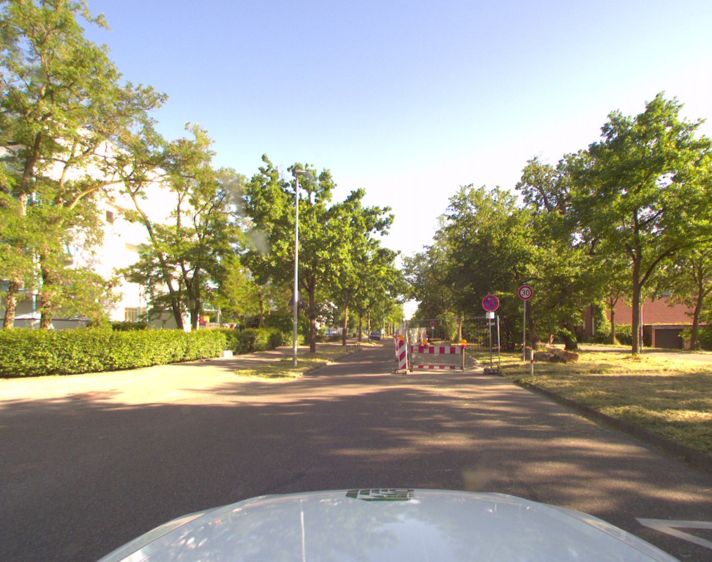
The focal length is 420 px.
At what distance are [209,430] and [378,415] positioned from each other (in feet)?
9.50

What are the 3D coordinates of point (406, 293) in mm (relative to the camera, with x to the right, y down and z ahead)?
(6155, 1614, 50304)

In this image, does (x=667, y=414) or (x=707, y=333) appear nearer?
(x=667, y=414)

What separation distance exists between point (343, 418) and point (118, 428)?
3.82 m

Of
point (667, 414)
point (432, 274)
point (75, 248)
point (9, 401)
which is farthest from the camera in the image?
point (432, 274)

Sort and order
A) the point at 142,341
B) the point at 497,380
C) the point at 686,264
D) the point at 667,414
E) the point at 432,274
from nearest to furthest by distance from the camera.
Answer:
1. the point at 667,414
2. the point at 497,380
3. the point at 142,341
4. the point at 686,264
5. the point at 432,274

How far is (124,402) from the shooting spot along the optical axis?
33.0 ft

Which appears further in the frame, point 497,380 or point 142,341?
point 142,341

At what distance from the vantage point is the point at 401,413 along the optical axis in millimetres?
7489

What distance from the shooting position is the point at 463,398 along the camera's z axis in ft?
30.1

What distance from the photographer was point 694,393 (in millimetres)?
7932

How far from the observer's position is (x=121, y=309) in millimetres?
37408

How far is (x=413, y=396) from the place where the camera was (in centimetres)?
951

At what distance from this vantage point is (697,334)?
80.4 ft

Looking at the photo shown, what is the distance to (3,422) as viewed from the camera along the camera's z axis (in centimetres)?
789

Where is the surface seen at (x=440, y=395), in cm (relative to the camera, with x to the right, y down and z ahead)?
(203, 268, 958)

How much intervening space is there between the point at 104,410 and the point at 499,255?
742 inches

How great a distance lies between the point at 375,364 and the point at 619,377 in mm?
10880

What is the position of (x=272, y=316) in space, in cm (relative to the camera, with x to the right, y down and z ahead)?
(-786, 348, 4019)

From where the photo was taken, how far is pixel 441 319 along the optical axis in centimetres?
5898

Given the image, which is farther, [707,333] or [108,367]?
[707,333]

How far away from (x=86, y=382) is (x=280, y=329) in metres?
26.0

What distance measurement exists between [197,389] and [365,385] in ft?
16.0
